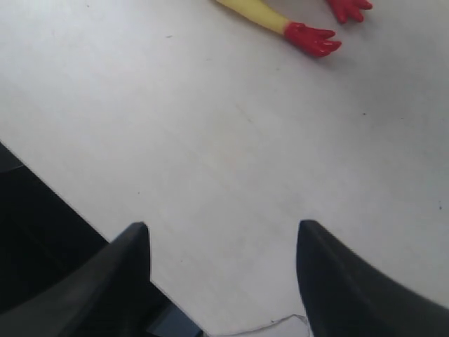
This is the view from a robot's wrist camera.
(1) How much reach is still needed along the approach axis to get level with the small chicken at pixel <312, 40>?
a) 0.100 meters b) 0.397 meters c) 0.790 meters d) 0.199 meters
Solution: d) 0.199 meters
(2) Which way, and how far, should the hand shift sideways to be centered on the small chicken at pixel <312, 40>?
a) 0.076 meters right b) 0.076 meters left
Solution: a) 0.076 meters right
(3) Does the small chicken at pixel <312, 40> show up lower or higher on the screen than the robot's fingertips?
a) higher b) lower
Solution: a) higher
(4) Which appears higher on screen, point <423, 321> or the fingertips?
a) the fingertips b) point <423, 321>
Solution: a) the fingertips
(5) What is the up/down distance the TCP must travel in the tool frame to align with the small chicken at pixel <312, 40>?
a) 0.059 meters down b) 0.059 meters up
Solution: b) 0.059 meters up
